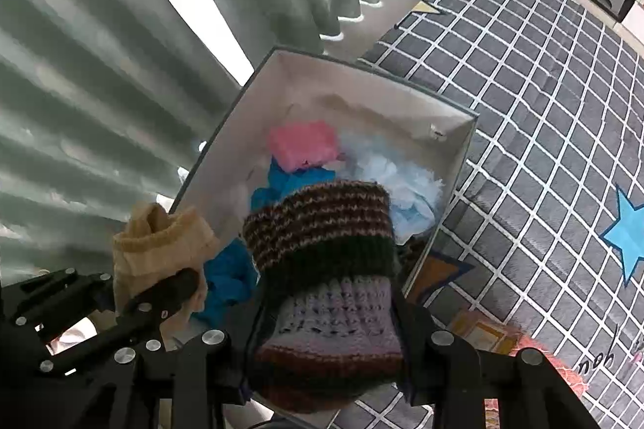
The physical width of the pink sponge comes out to 0.068 meters.
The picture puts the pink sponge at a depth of 0.288 meters.
